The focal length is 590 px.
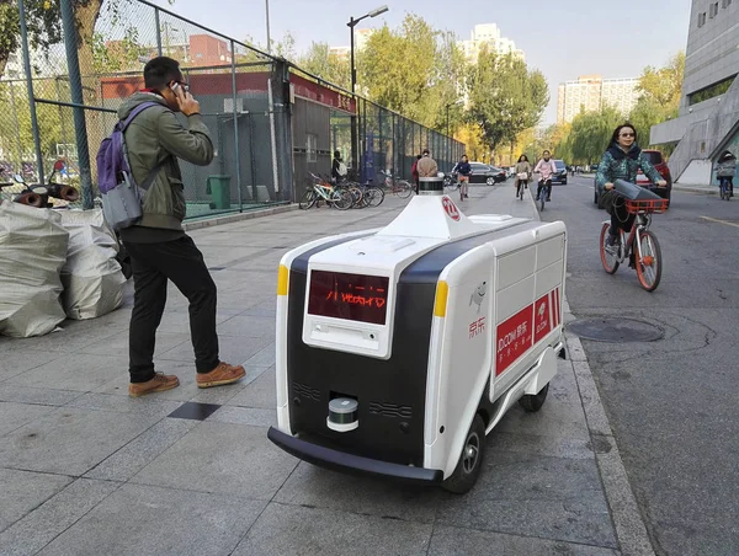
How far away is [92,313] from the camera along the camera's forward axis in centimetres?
564

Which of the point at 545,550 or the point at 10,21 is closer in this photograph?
the point at 545,550

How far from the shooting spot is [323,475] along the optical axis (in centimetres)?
285

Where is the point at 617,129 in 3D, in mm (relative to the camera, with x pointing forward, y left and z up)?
(7184, -3038, 1817)

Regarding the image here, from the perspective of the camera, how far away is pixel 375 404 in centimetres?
247

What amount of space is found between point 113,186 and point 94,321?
8.49 feet

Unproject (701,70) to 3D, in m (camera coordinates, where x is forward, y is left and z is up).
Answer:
(51.12, -28.92, 18.08)

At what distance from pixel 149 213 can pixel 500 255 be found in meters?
2.07

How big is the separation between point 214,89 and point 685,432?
16.7m

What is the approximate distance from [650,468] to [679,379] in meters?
1.41

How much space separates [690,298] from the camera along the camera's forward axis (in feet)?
21.2

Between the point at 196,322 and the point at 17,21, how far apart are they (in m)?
12.9

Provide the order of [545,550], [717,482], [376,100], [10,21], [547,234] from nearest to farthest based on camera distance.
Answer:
[545,550] < [717,482] < [547,234] < [10,21] < [376,100]

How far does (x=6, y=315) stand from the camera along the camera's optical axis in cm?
491

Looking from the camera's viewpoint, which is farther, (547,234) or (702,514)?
(547,234)

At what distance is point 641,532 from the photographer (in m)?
2.38

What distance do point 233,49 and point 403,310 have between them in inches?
540

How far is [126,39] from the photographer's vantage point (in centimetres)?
1151

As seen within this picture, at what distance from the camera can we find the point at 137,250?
11.7ft

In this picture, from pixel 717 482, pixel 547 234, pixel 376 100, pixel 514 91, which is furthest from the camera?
pixel 514 91

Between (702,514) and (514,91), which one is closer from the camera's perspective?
(702,514)

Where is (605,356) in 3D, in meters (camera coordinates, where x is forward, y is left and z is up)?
(4.67, -1.88, -0.62)

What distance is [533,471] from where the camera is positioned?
2.87 meters
